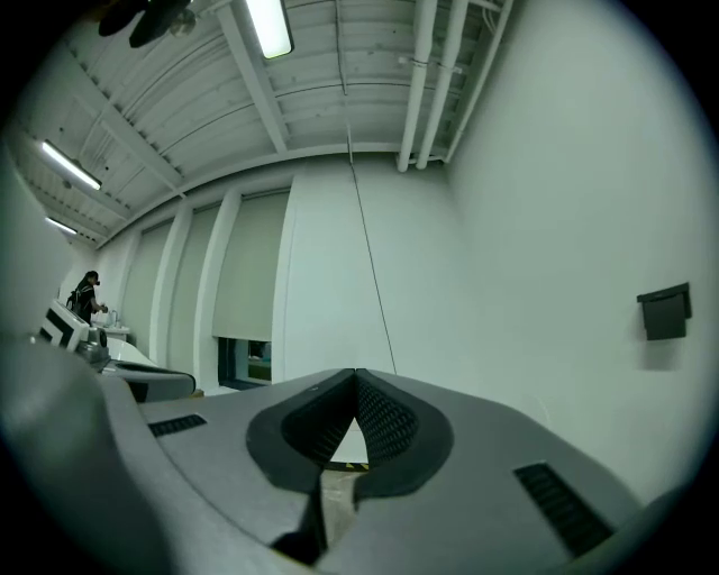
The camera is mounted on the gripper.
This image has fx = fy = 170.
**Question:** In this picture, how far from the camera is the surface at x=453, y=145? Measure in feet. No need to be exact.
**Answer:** 4 feet

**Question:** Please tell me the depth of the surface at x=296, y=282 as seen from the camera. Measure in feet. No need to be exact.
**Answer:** 4 feet

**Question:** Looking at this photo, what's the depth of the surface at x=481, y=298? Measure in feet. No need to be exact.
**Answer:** 4 feet

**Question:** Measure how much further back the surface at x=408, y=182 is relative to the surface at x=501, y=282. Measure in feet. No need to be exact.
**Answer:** 2 feet

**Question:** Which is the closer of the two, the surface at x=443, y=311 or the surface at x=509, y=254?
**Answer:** the surface at x=509, y=254

